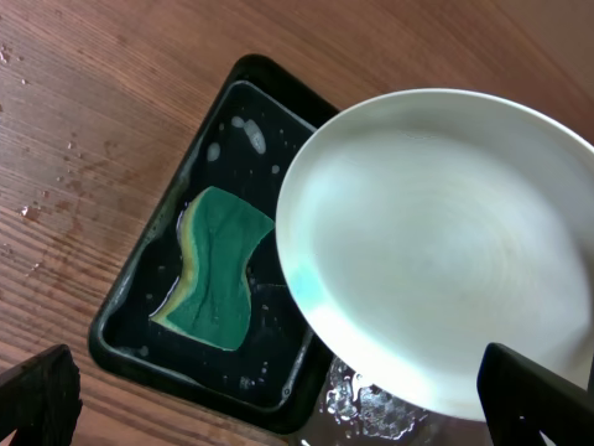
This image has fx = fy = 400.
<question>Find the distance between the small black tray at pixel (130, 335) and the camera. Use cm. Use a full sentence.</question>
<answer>The small black tray at pixel (130, 335) sits 30 cm from the camera.</answer>
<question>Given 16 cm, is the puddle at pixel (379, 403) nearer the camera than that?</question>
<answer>no</answer>
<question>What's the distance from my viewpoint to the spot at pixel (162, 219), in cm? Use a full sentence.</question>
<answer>The camera is separated from the spot at pixel (162, 219) by 32 cm.</answer>
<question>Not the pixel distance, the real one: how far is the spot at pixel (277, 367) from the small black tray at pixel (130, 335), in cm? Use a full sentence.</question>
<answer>The actual distance between the spot at pixel (277, 367) and the small black tray at pixel (130, 335) is close to 13 cm.</answer>
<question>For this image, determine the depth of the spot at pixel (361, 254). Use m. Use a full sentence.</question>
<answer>The distance between the lens and the spot at pixel (361, 254) is 0.24 m.</answer>
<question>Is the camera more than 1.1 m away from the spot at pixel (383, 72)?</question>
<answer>no</answer>
